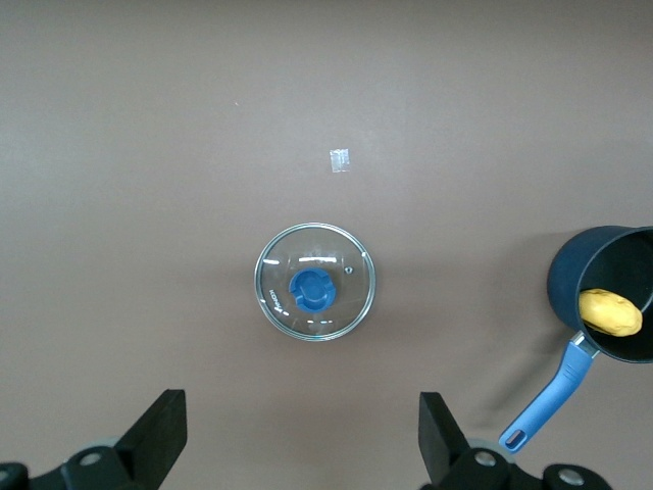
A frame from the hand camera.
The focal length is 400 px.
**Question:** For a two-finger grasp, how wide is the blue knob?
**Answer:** about 0.055 m

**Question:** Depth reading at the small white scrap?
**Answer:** about 0.541 m

